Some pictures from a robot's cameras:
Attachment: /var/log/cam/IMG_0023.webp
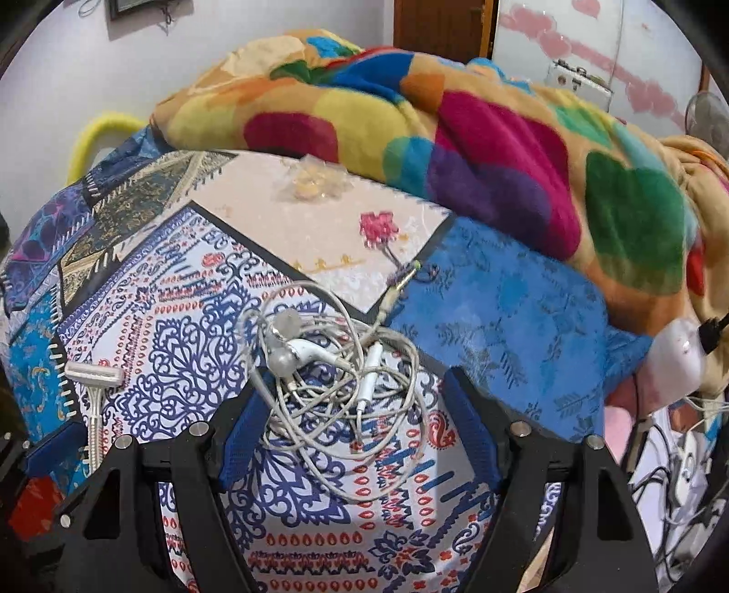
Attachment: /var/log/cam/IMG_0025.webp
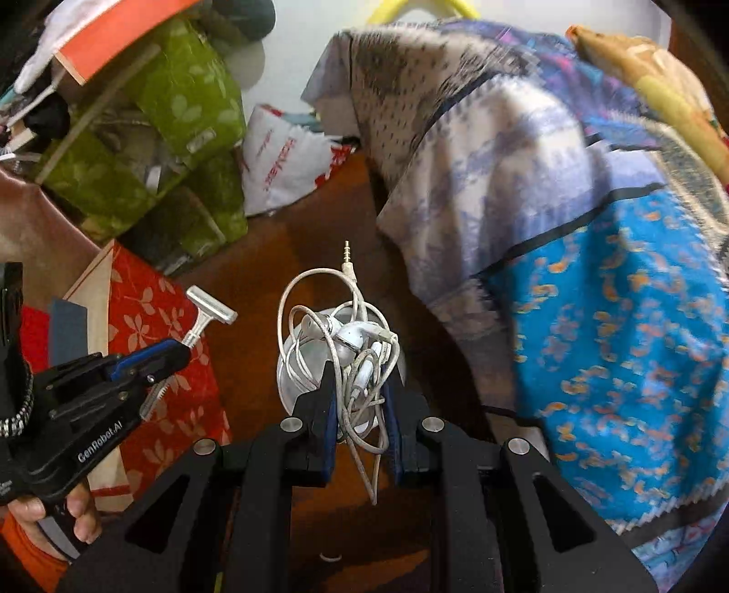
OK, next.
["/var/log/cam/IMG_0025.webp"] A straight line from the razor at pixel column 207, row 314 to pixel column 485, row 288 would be 20.4 cm long.
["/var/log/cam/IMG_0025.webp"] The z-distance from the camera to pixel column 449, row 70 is 14.3 cm.
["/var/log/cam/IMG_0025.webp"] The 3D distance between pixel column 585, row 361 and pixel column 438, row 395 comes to 41.6 cm.
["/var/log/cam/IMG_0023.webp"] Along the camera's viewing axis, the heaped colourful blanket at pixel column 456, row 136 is 21.4 cm out.
